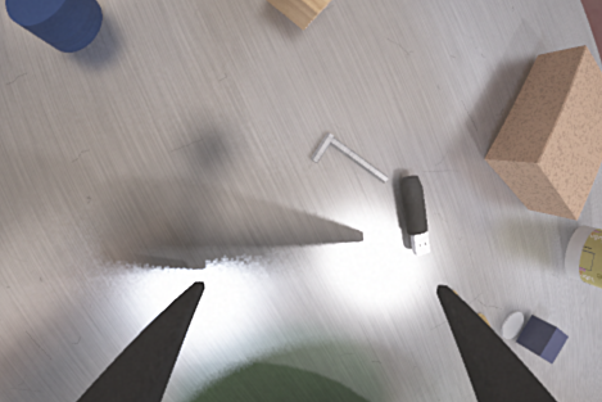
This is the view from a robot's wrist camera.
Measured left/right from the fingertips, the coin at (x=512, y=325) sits 140 mm right.
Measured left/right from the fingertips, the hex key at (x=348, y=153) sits 13 mm right.
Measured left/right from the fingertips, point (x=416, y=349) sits 59 mm right.
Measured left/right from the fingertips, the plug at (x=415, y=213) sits 47 mm right.
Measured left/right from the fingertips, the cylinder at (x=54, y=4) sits 96 mm left.
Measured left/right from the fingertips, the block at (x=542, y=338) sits 161 mm right.
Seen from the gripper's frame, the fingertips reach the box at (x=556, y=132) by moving 125 mm right, 64 mm up and 38 mm forward.
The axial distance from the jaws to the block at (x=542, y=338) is 36 mm.
